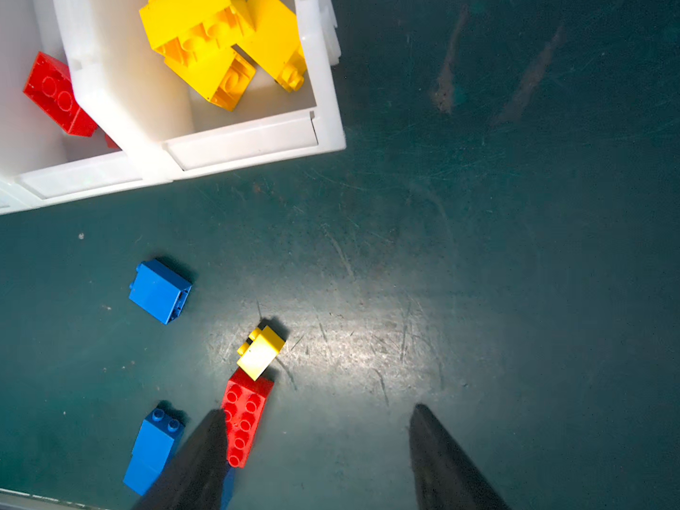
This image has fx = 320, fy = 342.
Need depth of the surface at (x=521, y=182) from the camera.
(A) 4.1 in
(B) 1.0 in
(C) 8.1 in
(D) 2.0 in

C

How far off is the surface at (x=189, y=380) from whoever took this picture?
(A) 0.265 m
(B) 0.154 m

A

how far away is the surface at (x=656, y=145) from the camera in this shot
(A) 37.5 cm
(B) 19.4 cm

B

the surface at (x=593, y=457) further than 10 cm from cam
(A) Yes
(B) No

A

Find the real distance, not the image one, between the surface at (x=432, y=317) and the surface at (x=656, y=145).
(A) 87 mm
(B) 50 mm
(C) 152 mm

C

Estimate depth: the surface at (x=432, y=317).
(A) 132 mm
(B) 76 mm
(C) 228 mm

C

